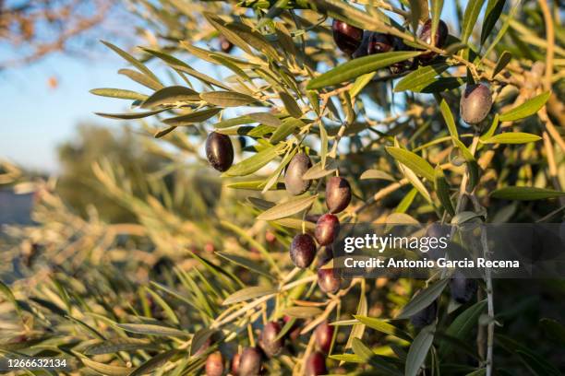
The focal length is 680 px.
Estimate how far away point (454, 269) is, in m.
0.36
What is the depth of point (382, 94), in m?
0.55
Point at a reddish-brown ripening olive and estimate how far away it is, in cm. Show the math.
Location: (437, 40)
Edges: (424, 64), (440, 19)
Apparent size = √((440 − 424)² + (64 − 19)²) = 48 px
True size ≈ 2.5 cm
Depth = focal length × true size ÷ apparent size = 680 × 2.5 ÷ 48 = 35.4 cm
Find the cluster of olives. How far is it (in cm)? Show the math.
Location: (272, 349)
Edges: (205, 365), (331, 340)
Apparent size = √((331 − 205)² + (365 − 340)²) = 128 px
True size ≈ 8.1 cm
Depth = focal length × true size ÷ apparent size = 680 × 8.1 ÷ 128 = 43.0 cm
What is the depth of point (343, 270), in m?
0.39
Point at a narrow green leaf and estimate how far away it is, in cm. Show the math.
Location: (359, 68)
Edges: (307, 85), (420, 52)
Apparent size = √((420 − 307)² + (85 − 52)²) = 118 px
True size ≈ 5.5 cm
Depth = focal length × true size ÷ apparent size = 680 × 5.5 ÷ 118 = 31.7 cm
